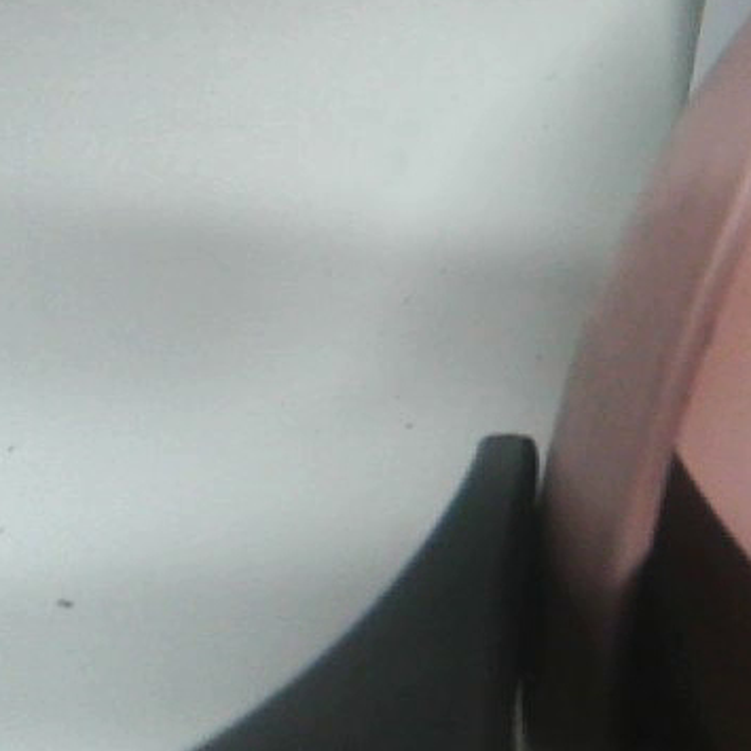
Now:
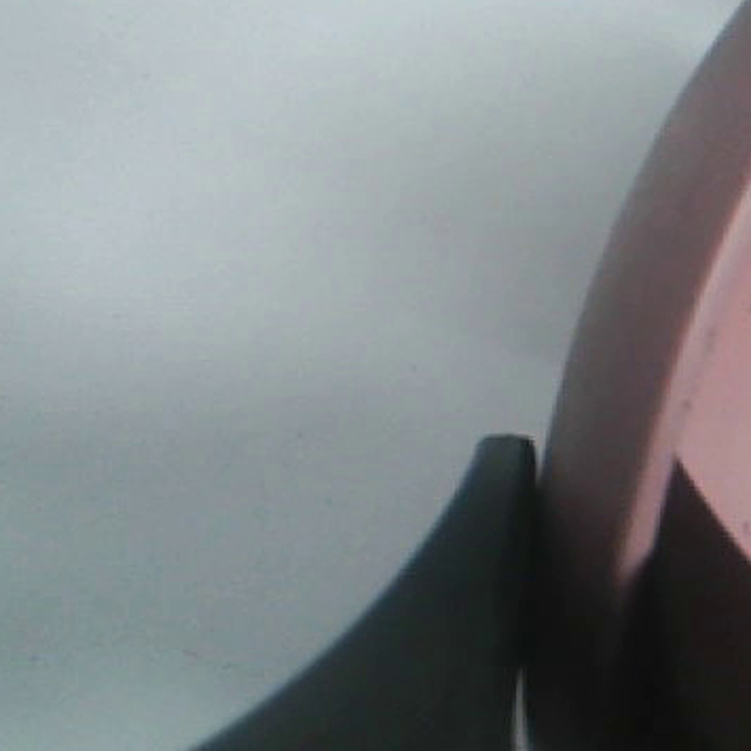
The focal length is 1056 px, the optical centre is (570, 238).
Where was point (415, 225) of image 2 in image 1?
out of view
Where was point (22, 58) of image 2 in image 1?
out of view
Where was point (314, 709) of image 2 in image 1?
on the gripper
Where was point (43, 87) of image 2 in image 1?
out of view
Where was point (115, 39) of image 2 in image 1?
out of view
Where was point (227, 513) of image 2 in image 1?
out of view
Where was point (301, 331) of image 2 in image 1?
out of view
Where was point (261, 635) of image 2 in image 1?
out of view
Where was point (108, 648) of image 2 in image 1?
out of view
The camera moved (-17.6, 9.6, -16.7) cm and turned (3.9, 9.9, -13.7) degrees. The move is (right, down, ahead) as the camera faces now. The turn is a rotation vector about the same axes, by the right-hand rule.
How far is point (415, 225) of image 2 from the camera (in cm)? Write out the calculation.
In image 1: out of view, so can't triangulate
Estimated depth ~ 26.6 cm
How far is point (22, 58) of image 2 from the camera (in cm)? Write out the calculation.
In image 1: out of view, so can't triangulate
Estimated depth ~ 20.9 cm
